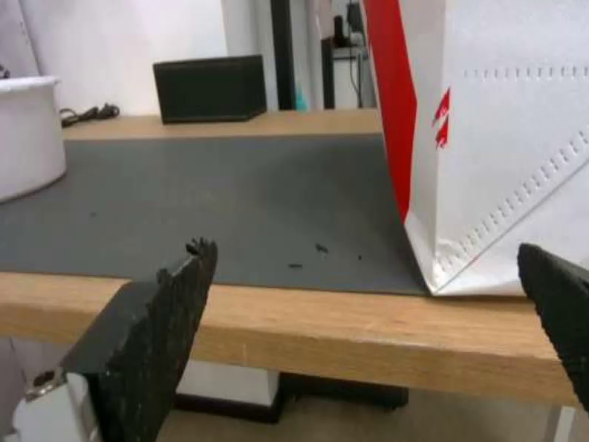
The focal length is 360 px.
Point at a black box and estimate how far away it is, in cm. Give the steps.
Location: (223, 88)
Edges: (158, 94), (264, 86)
Apparent size = √((264 - 158)² + (94 - 86)²) = 106 px
True size ≈ 23.0 cm
Depth = focal length · true size / apparent size = 360 · 23.0 / 106 = 78.1 cm
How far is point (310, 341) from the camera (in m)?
0.240
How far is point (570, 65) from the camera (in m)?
0.191
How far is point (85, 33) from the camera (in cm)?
91.2
